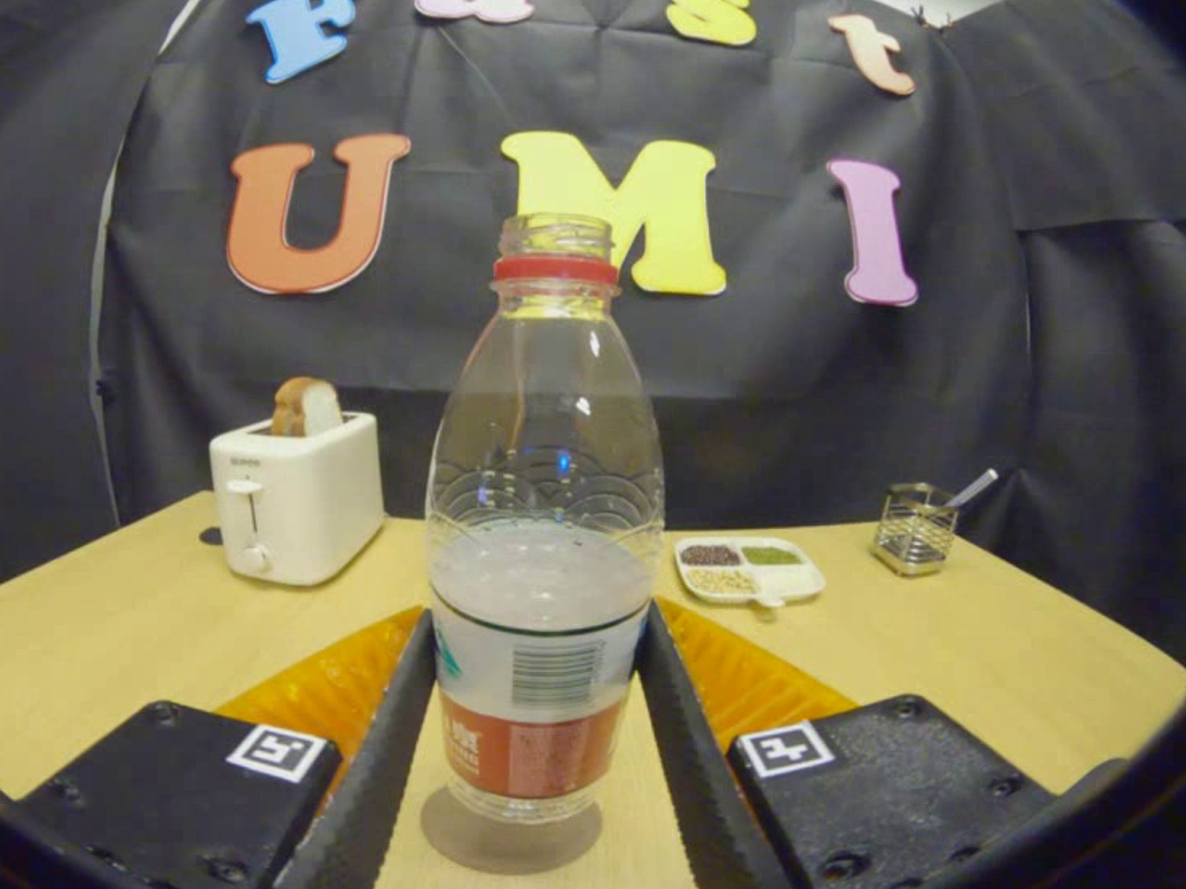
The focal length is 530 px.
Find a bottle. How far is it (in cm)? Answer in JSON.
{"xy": [542, 494], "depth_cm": 10.7}
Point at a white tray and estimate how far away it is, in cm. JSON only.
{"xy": [785, 582], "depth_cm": 46.9}
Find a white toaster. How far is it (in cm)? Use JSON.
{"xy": [293, 483], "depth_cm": 44.7}
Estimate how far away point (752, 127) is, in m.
0.73
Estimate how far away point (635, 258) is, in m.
0.73
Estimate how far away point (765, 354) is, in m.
0.74
